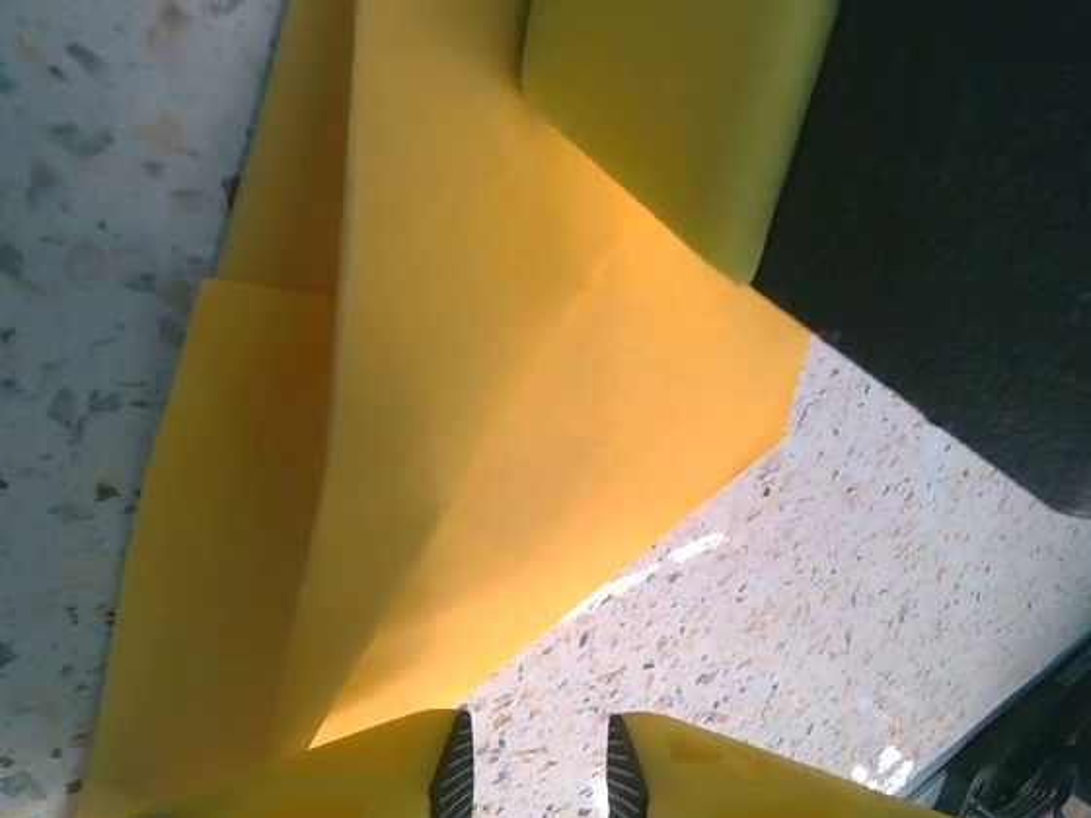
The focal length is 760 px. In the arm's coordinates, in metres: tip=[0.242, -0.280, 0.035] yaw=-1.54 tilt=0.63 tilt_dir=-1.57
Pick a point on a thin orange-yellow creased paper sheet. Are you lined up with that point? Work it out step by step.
Thin orange-yellow creased paper sheet: pixel (462, 380)
Where the gripper would land if lowered straight down: (441, 635)
Gap right in the picture ~ 0.006 m
Gap up in the picture ~ 0.039 m
Picture right, in the arm's axes = (cos(yaw), sin(yaw)) = (cos(-1.54), sin(-1.54)) = (0.031, -1.000)
Picture up, in the arm's axes = (-sin(yaw), cos(yaw)) = (1.000, 0.031)
Move = gap right * picture right + gap up * picture up = 0.006 * (0.031, -1.000) + 0.039 * (1.000, 0.031) = (0.039, -0.005) m
New position = tip + move = (0.242, -0.280) + (0.039, -0.005) = (0.281, -0.285) m
Distance to move = sqrt(0.039**2 + (-0.005)**2) = 0.039 m
Lined up (within 0.02 m)? 0.039 >= 0.02, so no
